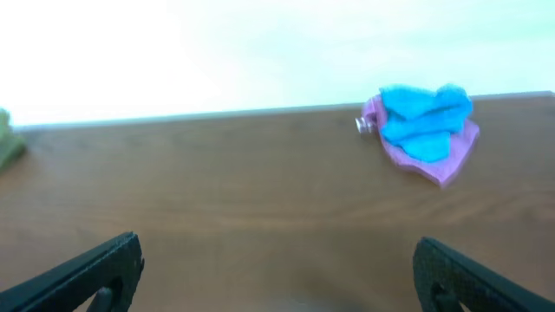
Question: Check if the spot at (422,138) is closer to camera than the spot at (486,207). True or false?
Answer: false

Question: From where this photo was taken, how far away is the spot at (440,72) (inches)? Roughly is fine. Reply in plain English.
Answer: The spot at (440,72) has a depth from the camera of 23 inches.

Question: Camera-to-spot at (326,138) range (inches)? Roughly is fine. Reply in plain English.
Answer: In this image, the depth of the spot at (326,138) is roughly 20 inches.

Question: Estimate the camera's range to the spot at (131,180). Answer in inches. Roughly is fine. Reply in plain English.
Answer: The camera is separated from the spot at (131,180) by 18 inches.

